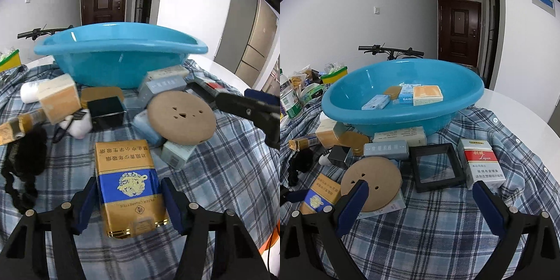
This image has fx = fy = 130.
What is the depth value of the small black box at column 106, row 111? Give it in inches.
It's 5.6 in away.
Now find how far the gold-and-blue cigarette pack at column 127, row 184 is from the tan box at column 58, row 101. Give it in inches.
Around 5.2 in, point to point.
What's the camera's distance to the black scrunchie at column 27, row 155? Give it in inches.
Somewhere near 3.7 in.
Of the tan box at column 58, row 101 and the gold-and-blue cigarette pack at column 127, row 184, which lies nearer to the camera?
Closer: the gold-and-blue cigarette pack
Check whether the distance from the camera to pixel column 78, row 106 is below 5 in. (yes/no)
No
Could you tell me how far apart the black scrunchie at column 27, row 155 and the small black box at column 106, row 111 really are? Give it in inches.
About 3.9 in, straight-line.
